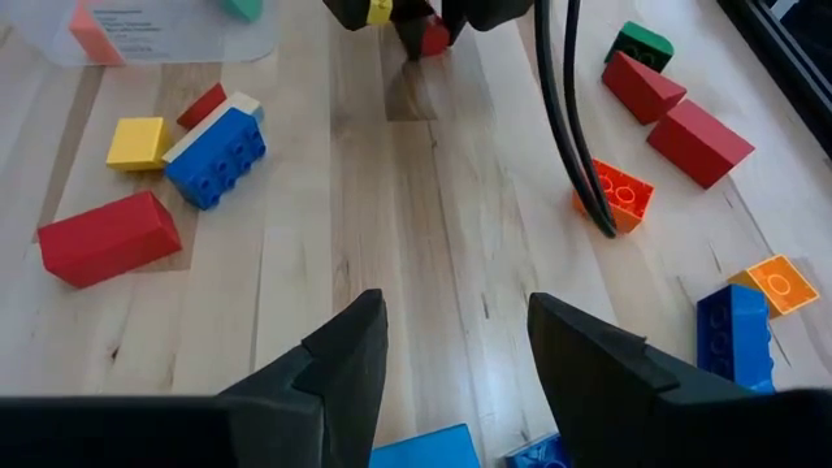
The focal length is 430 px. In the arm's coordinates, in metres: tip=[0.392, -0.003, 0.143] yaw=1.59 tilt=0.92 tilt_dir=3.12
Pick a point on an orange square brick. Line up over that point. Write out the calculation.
Orange square brick: at (628, 193)
Where the gripper would land: (426, 409)
Gap right in the image: about 0.138 m
Gap up in the image: about 0.137 m
Image right, in the arm's axes = (cos(yaw), sin(yaw)) = (cos(1.59), sin(1.59)) = (-0.019, 1.000)
Image up, in the arm's axes = (-sin(yaw), cos(yaw)) = (-1.000, -0.019)
Move = gap right * image right + gap up * image up = 0.138 * (-0.019, 1.000) + 0.137 * (-1.000, -0.019) = (-0.140, 0.135) m
Goal = tip + move = (0.392, -0.003) + (-0.140, 0.135) = (0.252, 0.132) m
Length of the move = sqrt((-0.140)^2 + 0.135^2) = 0.194 m
Already lined up (within 0.02 m)? 0.194 >= 0.02, so no
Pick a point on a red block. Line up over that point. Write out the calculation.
Red block: at (111, 239)
Where the gripper would land: (426, 409)
Gap right in the image: about -0.181 m
Gap up in the image: about 0.081 m
Image right, in the arm's axes = (cos(yaw), sin(yaw)) = (cos(1.59), sin(1.59)) = (-0.019, 1.000)
Image up, in the arm's axes = (-sin(yaw), cos(yaw)) = (-1.000, -0.019)
Move = gap right * image right + gap up * image up = -0.181 * (-0.019, 1.000) + 0.081 * (-1.000, -0.019) = (-0.078, -0.183) m
Goal = tip + move = (0.392, -0.003) + (-0.078, -0.183) = (0.314, -0.186) m
Length of the move = sqrt((-0.078)^2 + (-0.183)^2) = 0.199 m
Already lined up (within 0.02 m)? 0.199 >= 0.02, so no
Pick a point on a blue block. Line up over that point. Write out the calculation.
Blue block: at (203, 173)
Where the gripper would land: (426, 409)
Gap right in the image: about -0.143 m
Gap up in the image: about 0.130 m
Image right, in the arm's axes = (cos(yaw), sin(yaw)) = (cos(1.59), sin(1.59)) = (-0.019, 1.000)
Image up, in the arm's axes = (-sin(yaw), cos(yaw)) = (-1.000, -0.019)
Move = gap right * image right + gap up * image up = -0.143 * (-0.019, 1.000) + 0.130 * (-1.000, -0.019) = (-0.127, -0.145) m
Goal = tip + move = (0.392, -0.003) + (-0.127, -0.145) = (0.265, -0.148) m
Length of the move = sqrt((-0.127)^2 + (-0.145)^2) = 0.193 m
Already lined up (within 0.02 m)? 0.193 >= 0.02, so no
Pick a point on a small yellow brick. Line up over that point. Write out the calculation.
Small yellow brick: at (143, 142)
Where the gripper would land: (426, 409)
Gap right in the image: about -0.192 m
Gap up in the image: about 0.159 m
Image right, in the arm's axes = (cos(yaw), sin(yaw)) = (cos(1.59), sin(1.59)) = (-0.019, 1.000)
Image up, in the arm's axes = (-sin(yaw), cos(yaw)) = (-1.000, -0.019)
Move = gap right * image right + gap up * image up = -0.192 * (-0.019, 1.000) + 0.159 * (-1.000, -0.019) = (-0.155, -0.195) m
Goal = tip + move = (0.392, -0.003) + (-0.155, -0.195) = (0.237, -0.198) m
Length of the move = sqrt((-0.155)^2 + (-0.195)^2) = 0.249 m
Already lined up (within 0.02 m)? 0.249 >= 0.02, so no
